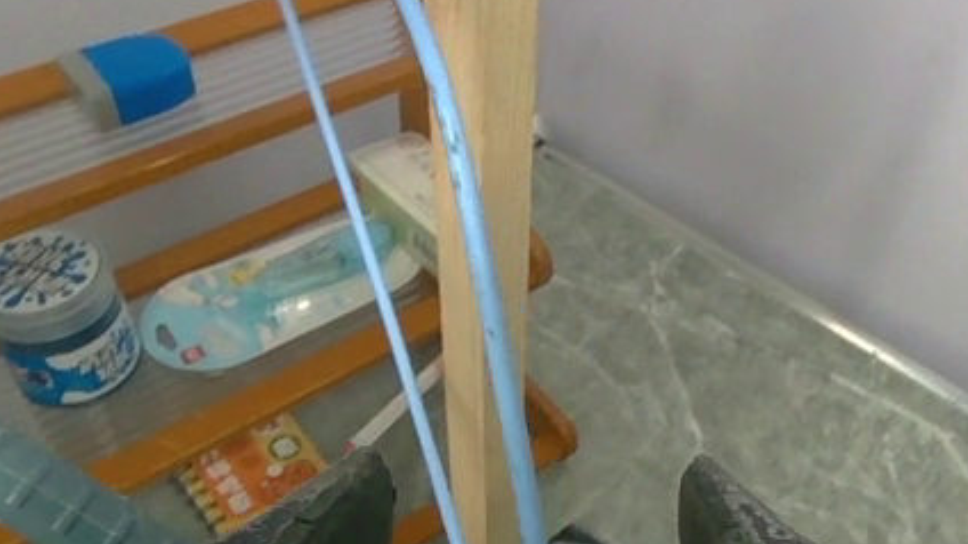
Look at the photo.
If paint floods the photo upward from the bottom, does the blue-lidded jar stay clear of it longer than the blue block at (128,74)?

no

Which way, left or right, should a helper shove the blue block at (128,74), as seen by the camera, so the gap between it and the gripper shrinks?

right

